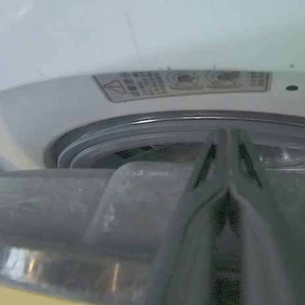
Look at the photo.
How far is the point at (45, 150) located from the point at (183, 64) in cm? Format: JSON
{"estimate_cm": 17.6}
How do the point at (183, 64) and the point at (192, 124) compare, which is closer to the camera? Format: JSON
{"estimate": "point at (183, 64)"}
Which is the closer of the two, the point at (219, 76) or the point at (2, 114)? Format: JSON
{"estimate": "point at (219, 76)"}
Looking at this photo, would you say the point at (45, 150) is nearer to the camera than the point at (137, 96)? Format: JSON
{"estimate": false}
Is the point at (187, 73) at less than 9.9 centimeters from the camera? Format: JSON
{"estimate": false}
